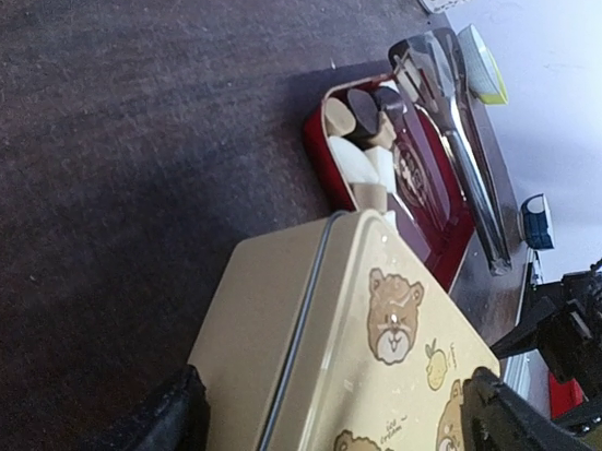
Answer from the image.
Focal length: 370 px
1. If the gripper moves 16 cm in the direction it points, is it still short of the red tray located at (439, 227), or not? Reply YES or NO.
YES
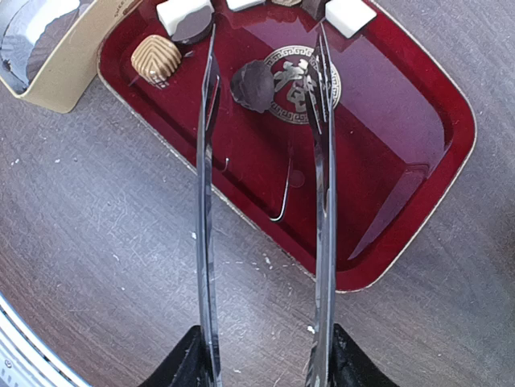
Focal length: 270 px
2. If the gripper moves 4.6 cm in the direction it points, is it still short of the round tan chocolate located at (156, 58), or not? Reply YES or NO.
YES
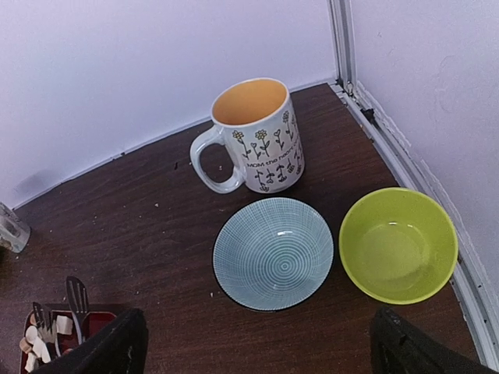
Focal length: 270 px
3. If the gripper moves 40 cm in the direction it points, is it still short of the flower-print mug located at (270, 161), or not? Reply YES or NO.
NO
